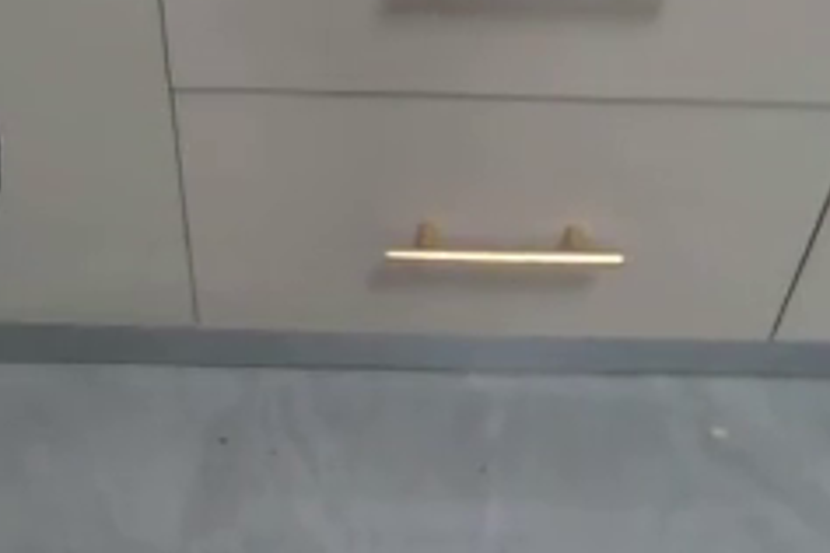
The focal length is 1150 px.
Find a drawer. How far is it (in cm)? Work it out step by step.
Pixel: (688, 183)
Edges: (191, 209), (814, 225)
Apparent span = √((814 - 191)² + (225 - 209)²) = 623 px
Actual span ≈ 43.0 cm
Depth = focal length × actual span / apparent span = 1150 × 43.0 / 623 = 79.4 cm
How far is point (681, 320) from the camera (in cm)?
87.0
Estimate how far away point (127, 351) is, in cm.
88.3
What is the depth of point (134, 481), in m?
0.81
